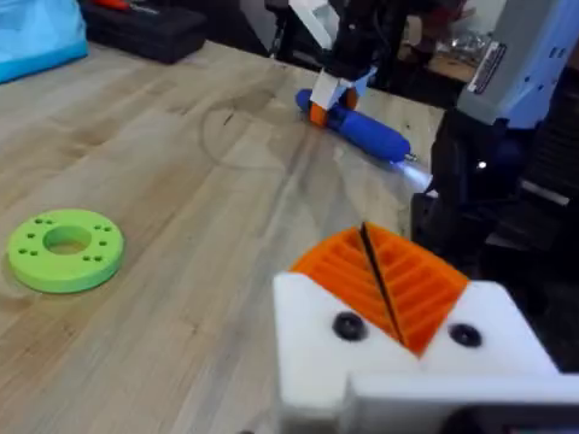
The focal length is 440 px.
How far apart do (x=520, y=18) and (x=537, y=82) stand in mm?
55

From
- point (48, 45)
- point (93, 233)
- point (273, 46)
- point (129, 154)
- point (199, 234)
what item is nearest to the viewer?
point (93, 233)

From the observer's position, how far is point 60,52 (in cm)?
64.8

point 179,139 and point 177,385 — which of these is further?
point 179,139

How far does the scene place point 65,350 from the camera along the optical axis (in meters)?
0.29

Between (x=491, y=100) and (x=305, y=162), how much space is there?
0.810ft

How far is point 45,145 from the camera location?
0.48 meters

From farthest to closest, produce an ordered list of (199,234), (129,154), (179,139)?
1. (179,139)
2. (129,154)
3. (199,234)

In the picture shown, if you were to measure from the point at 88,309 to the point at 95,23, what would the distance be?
24.36 inches

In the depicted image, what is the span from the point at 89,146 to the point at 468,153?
0.41 m

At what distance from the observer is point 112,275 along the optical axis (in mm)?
356

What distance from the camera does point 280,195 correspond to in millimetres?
518

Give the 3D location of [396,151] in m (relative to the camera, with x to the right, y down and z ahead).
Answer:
(0.152, -0.094, 0.646)

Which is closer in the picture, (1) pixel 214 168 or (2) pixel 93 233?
(2) pixel 93 233

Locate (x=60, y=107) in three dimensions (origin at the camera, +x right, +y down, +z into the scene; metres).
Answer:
(-0.302, -0.145, 0.559)

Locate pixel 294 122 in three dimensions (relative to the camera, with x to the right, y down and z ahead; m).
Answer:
(0.008, -0.149, 0.697)

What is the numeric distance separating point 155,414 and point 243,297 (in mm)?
125

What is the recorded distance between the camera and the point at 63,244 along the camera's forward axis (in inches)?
14.29

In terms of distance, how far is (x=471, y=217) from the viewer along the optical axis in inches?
17.54

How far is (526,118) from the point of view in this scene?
41.6 centimetres

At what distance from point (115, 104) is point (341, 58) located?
0.32 meters

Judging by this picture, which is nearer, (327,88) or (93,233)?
(93,233)

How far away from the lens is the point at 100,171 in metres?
0.47
